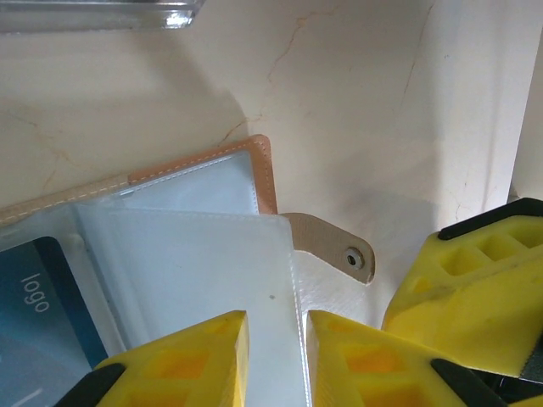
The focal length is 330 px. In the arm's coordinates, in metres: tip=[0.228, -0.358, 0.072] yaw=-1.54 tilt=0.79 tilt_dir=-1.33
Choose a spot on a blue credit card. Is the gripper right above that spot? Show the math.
Blue credit card: at (52, 345)
Where the gripper would land: (191, 271)
Gap right in the image ≈ -0.047 m
Gap up in the image ≈ -0.006 m
Image right, in the arm's axes = (cos(yaw), sin(yaw)) = (cos(-1.54), sin(-1.54)) = (0.031, -1.000)
Image up, in the arm's axes = (-sin(yaw), cos(yaw)) = (1.000, 0.031)
Move = gap right · image right + gap up · image up = -0.047 · (0.031, -1.000) + (-0.006) · (1.000, 0.031) = (-0.007, 0.047) m
New position = tip + move = (0.228, -0.358) + (-0.007, 0.047) = (0.221, -0.311) m
Length of the move = √((-0.007)² + 0.047²) = 0.048 m
Lined up (within 0.02 m)? 0.048 ≥ 0.02, so no
